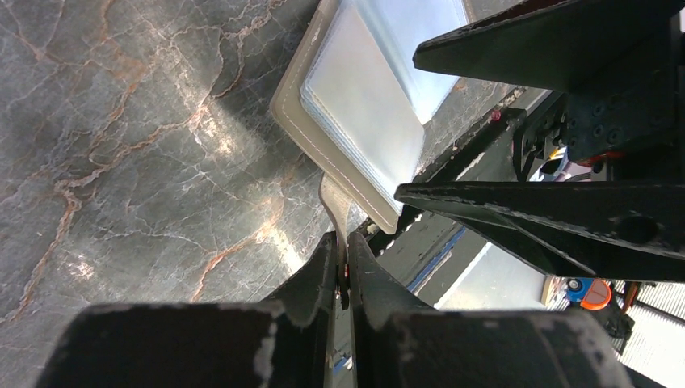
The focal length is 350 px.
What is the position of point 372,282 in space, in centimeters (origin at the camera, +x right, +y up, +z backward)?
(0.6, -2.2, -9.0)

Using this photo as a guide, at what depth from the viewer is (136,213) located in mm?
136

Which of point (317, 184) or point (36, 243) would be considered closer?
point (36, 243)

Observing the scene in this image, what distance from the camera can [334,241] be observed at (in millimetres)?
129

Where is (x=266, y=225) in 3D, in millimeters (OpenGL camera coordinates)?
(-42, -15, -179)

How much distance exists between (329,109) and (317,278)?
0.078m

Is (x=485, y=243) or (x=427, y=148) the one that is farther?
(x=485, y=243)

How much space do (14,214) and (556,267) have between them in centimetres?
19.9

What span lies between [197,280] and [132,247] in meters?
0.035

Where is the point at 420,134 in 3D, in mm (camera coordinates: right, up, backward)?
(44, 37, -215)

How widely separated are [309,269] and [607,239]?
0.085m

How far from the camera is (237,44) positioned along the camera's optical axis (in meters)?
0.141

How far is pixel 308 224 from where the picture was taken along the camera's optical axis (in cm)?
19.8

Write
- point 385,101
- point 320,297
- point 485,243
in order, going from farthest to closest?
point 485,243 → point 385,101 → point 320,297

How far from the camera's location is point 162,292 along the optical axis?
0.502ft

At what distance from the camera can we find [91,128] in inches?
4.65

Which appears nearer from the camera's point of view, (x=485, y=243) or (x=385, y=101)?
(x=385, y=101)

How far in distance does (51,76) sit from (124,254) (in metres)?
0.068

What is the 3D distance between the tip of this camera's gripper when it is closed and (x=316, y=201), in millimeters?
52

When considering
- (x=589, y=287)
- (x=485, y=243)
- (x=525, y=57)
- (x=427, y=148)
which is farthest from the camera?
(x=589, y=287)

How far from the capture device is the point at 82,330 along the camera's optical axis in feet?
0.105

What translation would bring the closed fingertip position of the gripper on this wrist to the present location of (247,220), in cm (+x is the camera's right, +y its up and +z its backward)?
(-4.7, 0.6, -2.1)

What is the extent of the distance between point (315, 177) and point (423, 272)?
156mm

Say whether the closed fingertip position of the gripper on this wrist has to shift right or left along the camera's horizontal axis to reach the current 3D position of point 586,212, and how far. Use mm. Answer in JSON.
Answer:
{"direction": "right", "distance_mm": 72}

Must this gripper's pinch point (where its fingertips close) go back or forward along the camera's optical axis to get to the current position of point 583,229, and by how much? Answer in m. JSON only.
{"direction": "back", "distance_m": 0.047}

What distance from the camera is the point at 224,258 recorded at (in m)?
0.169

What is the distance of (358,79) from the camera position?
160 millimetres
